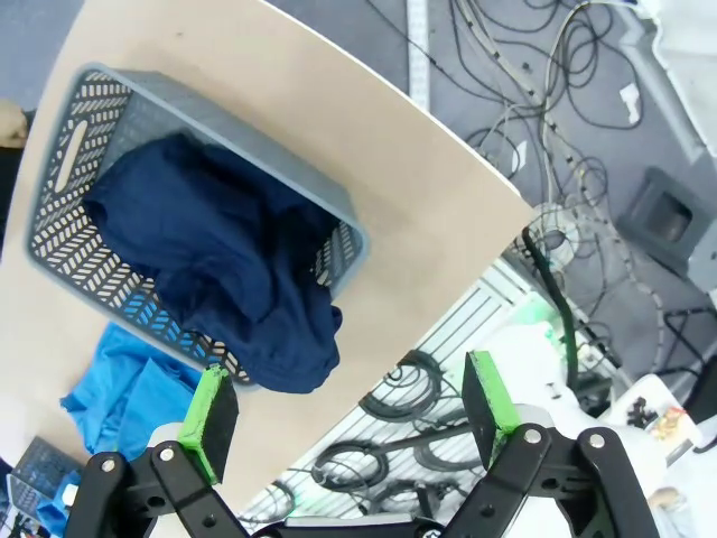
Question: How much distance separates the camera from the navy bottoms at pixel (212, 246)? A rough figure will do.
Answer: Roughly 37cm from the viewpoint.

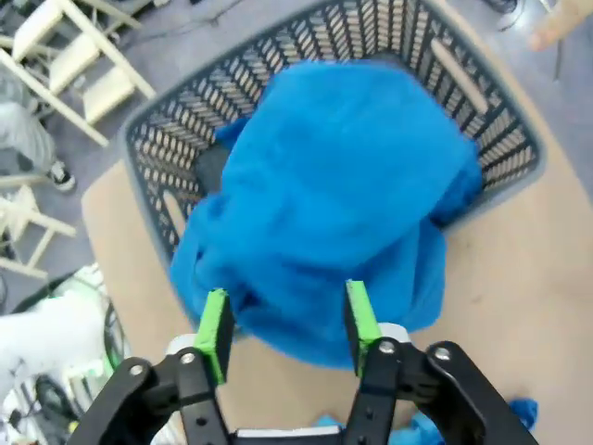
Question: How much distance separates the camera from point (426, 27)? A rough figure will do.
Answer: Roughly 24cm from the viewpoint.

